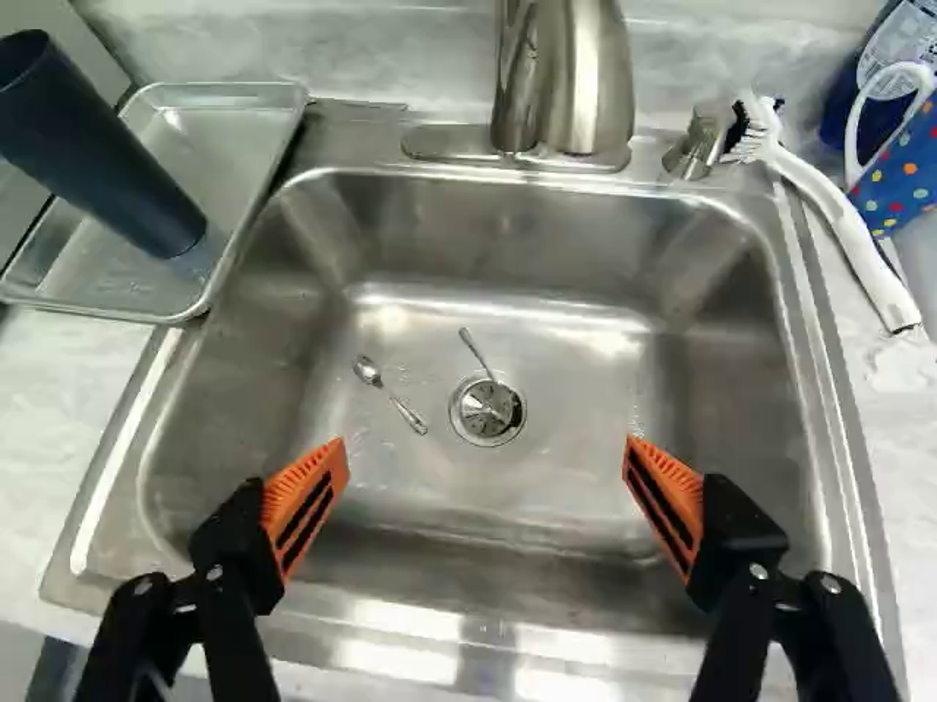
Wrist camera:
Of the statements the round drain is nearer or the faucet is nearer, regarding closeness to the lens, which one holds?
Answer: The faucet is nearer
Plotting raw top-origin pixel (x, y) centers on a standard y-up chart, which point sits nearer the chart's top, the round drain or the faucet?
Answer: The round drain
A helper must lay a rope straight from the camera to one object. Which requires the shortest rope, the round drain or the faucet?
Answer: The faucet
